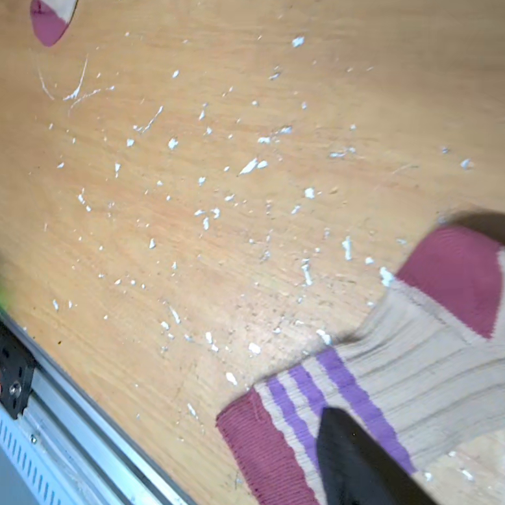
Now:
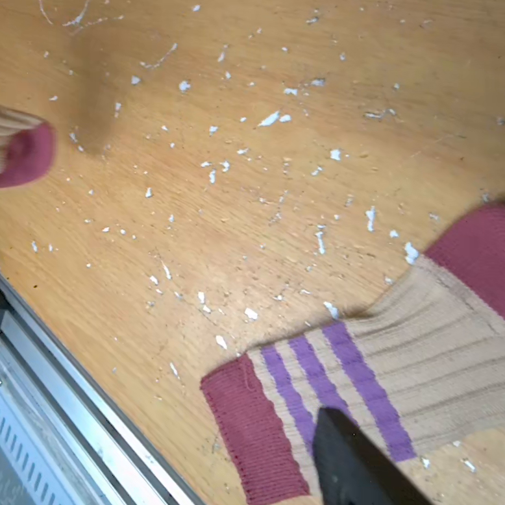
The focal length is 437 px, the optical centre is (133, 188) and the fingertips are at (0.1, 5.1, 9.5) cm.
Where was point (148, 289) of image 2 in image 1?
[161, 335]
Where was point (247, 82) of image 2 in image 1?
[226, 135]
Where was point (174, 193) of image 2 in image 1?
[174, 242]
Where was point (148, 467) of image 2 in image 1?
out of view
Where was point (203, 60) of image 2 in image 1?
[186, 119]
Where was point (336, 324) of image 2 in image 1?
[329, 350]
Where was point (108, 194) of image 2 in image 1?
[117, 248]
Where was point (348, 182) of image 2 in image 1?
[323, 217]
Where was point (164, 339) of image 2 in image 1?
[180, 381]
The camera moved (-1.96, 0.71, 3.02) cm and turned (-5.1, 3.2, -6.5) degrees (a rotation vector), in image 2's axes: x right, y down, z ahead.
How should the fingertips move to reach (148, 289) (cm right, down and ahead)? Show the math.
In image 1: (161, 335)
Lens distortion: small
Corrected for the turn = (161, 335) rotated by (5.1, -3.2, 6.5) degrees = (122, 294)
Disparity in x = 122 - 148 = -26 px
Pixels from centre = 122 - 133 = -11 px
Depth = (focal length * move right - pixels from centre * move ahead) / disparity = (437 * (-1.96) - (-11) * 3.02) / (-26) = (-856.52 - (-33.22)) / (-26) = -823.3 / (-26) = 31.7 cm
Right of the camera ≈ 1.1 cm
Down from the camera ≈ 6.8 cm
Offset = (right, down, depth) - fingertips = (1.1, 6.8, 31.7) - (0.1, 5.1, 9.5) = (1.0, 1.7, 22.2) cm
Between the fingers? no
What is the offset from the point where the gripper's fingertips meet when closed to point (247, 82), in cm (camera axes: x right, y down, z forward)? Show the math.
In image 1: (226, 135)
Lens distortion: small
Corrected for the turn = (226, 135) rotated by (5.1, -3.2, 6.5) degrees = (209, 105)
Disparity in x = 209 - 247 = -38 px
Pixels from centre = 209 - 133 = 76 px
Depth = (focal length * move right - pixels from centre * move ahead) / disparity = (437 * (-1.96) - 76 * 3.02) / (-38) = (-856.52 - 229.52) / (-38) = -1086.04 / (-38) = 28.6 cm
Right of the camera ≈ 7.5 cm
Down from the camera ≈ -6.5 cm
Offset = (right, down, depth) - fingertips = (7.5, -6.5, 28.6) - (0.1, 5.1, 9.5) = (7.4, -11.6, 19.1) cm
Between the fingers? no
